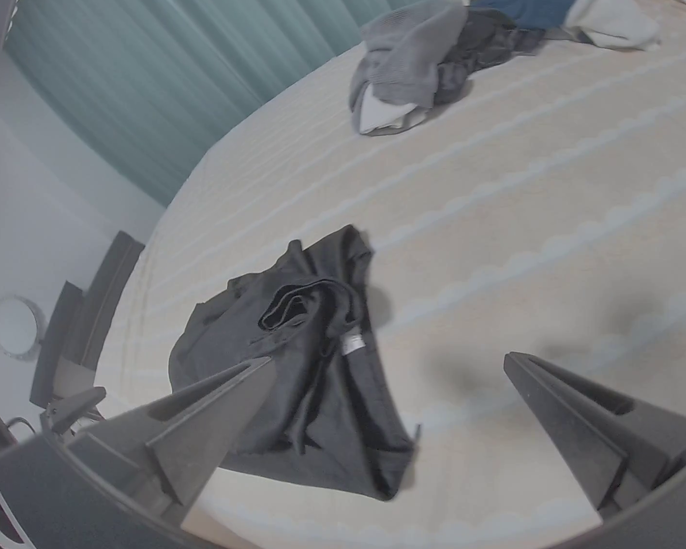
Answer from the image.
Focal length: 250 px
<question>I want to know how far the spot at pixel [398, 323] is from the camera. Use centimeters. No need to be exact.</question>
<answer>19 centimeters.</answer>
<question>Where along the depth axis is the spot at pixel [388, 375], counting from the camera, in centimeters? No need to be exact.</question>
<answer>18 centimeters.</answer>
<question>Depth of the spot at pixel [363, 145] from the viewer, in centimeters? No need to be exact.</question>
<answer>33 centimeters.</answer>
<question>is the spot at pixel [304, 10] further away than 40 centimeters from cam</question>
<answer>Yes.</answer>
